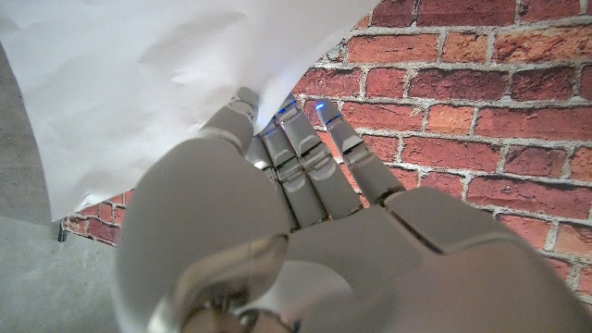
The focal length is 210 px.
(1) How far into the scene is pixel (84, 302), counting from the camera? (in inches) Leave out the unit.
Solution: 35.3
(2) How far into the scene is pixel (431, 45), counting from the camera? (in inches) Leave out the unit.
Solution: 17.9
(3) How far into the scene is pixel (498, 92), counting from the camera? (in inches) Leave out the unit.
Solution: 17.0
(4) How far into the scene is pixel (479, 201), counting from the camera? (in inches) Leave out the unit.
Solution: 17.6
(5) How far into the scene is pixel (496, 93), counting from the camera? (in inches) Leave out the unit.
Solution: 17.1
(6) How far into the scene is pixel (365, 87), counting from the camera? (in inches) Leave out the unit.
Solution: 19.2
